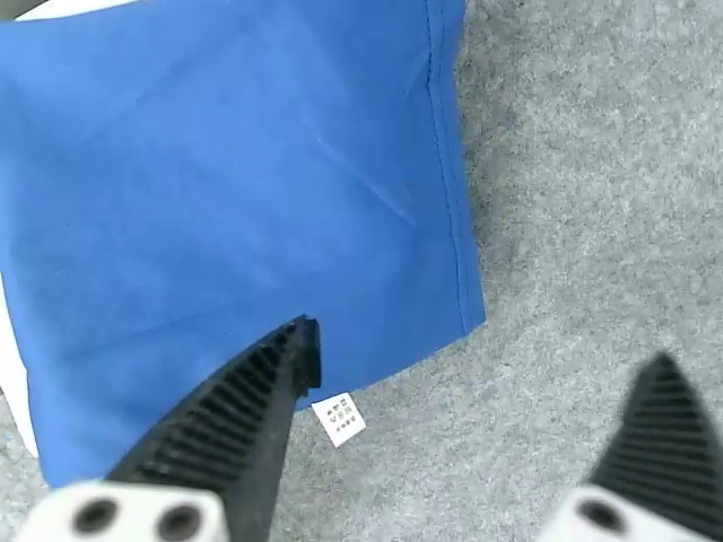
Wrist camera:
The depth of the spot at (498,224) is 246 mm.
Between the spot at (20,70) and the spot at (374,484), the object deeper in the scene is the spot at (374,484).
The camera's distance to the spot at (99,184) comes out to 229 mm.
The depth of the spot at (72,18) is 212 mm.
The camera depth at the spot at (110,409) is 247 mm.
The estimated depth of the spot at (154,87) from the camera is 220 mm.
